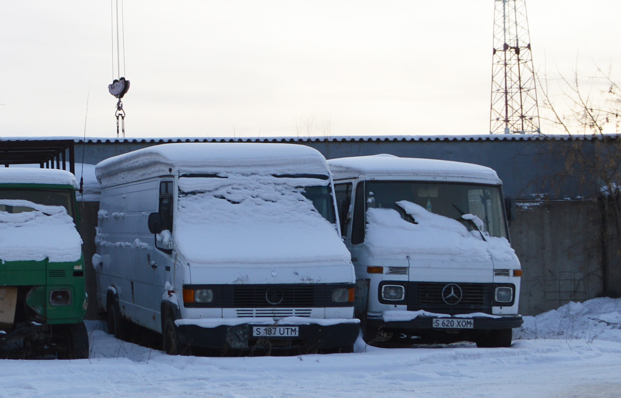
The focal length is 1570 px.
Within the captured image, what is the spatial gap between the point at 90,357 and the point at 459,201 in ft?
17.4

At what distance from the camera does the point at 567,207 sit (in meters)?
32.3

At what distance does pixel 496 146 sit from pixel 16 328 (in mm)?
19454

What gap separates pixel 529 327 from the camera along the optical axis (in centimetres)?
2845

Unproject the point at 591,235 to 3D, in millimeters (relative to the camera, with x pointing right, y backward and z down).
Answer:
(5813, -32469, 750)

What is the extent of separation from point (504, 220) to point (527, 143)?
589 inches

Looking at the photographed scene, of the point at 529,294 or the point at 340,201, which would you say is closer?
the point at 340,201

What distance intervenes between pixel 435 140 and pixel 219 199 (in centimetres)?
1739

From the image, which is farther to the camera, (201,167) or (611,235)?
(611,235)

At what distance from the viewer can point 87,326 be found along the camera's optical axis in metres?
25.7

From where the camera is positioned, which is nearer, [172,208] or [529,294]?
[172,208]

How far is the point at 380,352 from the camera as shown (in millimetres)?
18156

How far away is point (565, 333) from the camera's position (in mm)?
26062

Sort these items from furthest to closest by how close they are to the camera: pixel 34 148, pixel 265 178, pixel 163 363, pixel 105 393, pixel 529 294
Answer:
pixel 529 294 > pixel 34 148 > pixel 265 178 > pixel 163 363 > pixel 105 393

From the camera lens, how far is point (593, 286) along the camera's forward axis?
106 feet

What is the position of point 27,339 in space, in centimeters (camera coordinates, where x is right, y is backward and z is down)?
(-338, -1875, 168)

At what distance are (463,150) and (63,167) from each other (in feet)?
39.7

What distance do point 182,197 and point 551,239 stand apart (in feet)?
50.5

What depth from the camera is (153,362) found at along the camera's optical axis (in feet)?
53.3

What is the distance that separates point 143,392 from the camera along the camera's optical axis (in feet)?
43.4

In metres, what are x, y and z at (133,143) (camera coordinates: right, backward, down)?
(-3.83, -33.91, -1.21)

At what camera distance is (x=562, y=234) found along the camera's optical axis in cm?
3225

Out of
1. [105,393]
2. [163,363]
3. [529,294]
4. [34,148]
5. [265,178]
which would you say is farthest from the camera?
[529,294]
